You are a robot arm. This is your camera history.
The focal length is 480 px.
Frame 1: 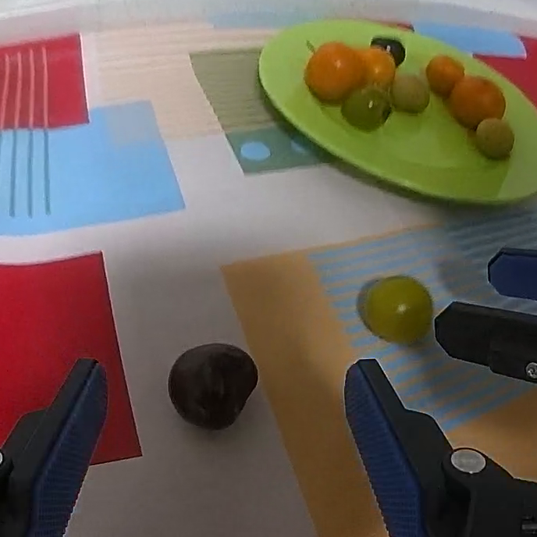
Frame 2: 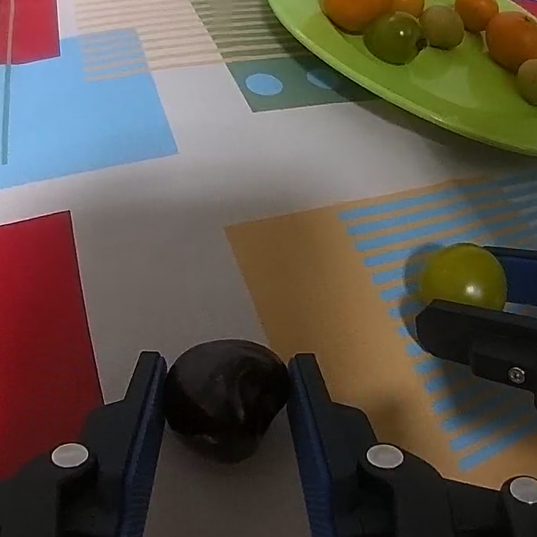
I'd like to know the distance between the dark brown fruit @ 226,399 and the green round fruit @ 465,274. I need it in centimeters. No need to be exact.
8 centimeters

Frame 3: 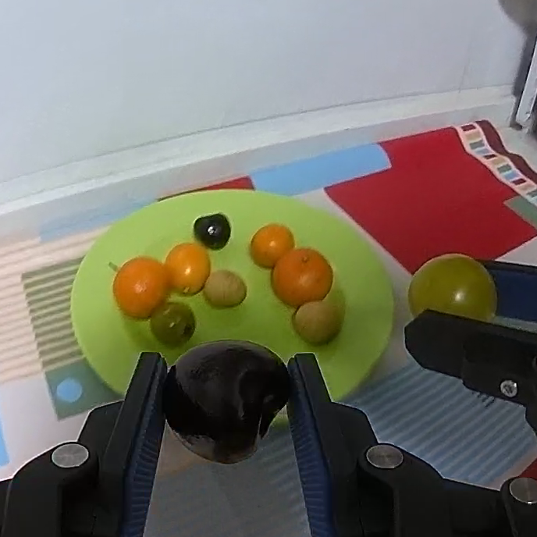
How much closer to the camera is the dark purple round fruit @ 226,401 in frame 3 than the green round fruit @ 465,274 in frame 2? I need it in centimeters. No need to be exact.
3 centimeters

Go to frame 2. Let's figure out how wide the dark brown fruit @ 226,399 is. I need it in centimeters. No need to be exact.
3 centimeters

